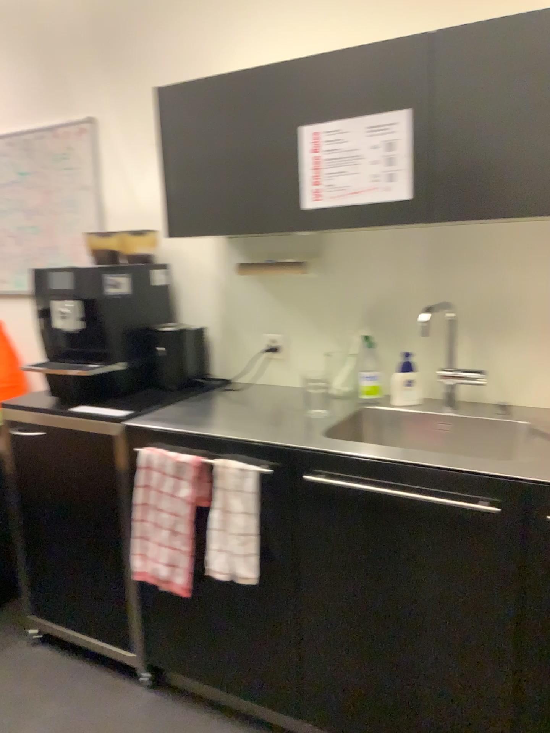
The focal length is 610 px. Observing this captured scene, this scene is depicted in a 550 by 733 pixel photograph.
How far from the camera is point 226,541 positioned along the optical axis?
1.62 metres

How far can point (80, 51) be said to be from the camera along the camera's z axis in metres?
2.44

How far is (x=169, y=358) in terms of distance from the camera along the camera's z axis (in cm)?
215

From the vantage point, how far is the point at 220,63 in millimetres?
2100

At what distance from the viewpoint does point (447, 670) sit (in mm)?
1439

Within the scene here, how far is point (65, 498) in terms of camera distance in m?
2.02

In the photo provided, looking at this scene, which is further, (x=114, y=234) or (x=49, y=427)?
(x=114, y=234)

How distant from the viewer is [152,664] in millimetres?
1981

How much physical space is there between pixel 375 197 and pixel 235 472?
792mm

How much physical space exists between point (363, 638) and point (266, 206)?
3.88 feet

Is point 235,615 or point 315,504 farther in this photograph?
point 235,615

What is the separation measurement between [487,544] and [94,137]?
2083 mm

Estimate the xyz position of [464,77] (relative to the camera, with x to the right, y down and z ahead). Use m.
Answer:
(0.45, -0.66, 1.44)

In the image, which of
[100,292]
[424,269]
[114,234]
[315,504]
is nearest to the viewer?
[315,504]

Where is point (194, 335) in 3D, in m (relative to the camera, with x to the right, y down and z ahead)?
(-0.28, -0.08, 2.16)

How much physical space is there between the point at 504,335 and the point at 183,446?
1.00 metres

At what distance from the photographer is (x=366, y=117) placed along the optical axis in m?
1.57

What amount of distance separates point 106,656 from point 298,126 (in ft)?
5.93

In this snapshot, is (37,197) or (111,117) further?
(37,197)

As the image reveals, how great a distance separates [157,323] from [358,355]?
0.70m

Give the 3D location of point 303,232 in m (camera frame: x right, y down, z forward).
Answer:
(0.10, -0.42, 2.04)

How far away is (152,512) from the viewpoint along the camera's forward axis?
1.78 m

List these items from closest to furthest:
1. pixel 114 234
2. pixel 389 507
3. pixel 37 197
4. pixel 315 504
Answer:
pixel 389 507 → pixel 315 504 → pixel 114 234 → pixel 37 197
